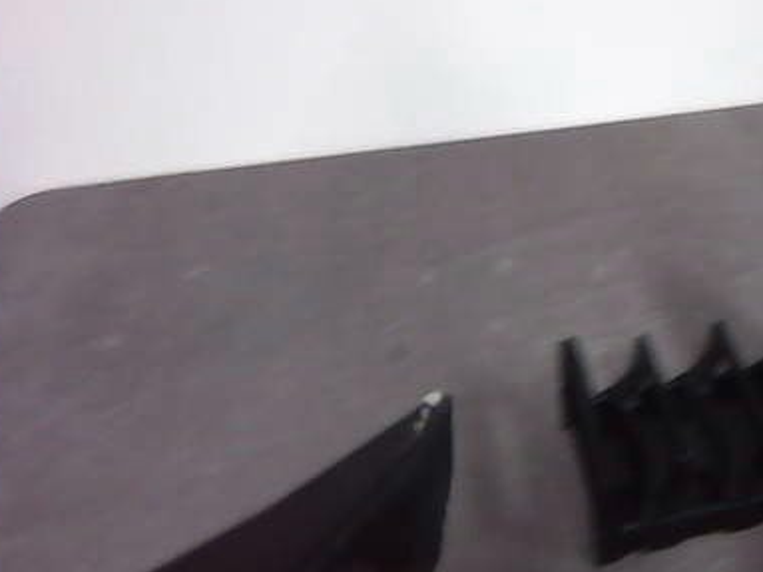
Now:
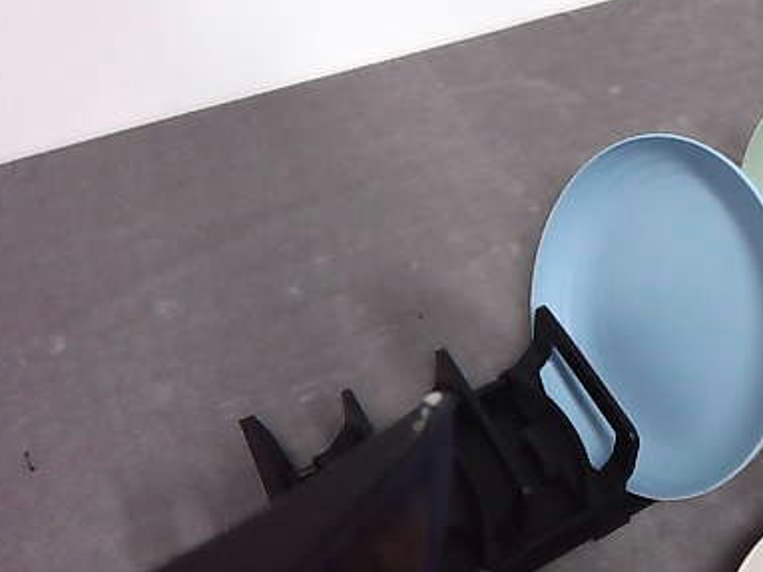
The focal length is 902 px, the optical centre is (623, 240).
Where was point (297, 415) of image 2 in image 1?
[591, 361]
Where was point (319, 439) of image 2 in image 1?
[608, 379]
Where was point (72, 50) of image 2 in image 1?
[470, 69]
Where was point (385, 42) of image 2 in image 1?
[696, 96]
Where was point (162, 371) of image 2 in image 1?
[496, 310]
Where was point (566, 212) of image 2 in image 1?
out of view
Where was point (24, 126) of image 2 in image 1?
[424, 121]
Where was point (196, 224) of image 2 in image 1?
[533, 211]
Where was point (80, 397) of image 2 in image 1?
[437, 317]
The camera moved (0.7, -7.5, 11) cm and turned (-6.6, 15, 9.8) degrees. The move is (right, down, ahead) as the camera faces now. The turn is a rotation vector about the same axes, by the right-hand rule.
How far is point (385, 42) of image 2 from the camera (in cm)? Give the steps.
Match in image 1: (696, 96)
Lens distortion: small
Without the rotation = (696, 96) rotated by (6.6, -15, -9.8) degrees = (421, -7)
Parallax in y = -7 - 42 = -49 px
Pixels from centre = -7 - 240 = -247 px
Depth = (focal length * move down - pixels from centre * move ahead) / parallax = (902 * (-7.5) - (-247) * 11) / (-49) = (-6765 - (-2717)) / (-49) = -4048 / (-49) = 82.6 cm
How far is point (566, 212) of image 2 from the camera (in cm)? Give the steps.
Match in image 1: out of view, so can't triangulate
Depth by eye: about 55.9 cm
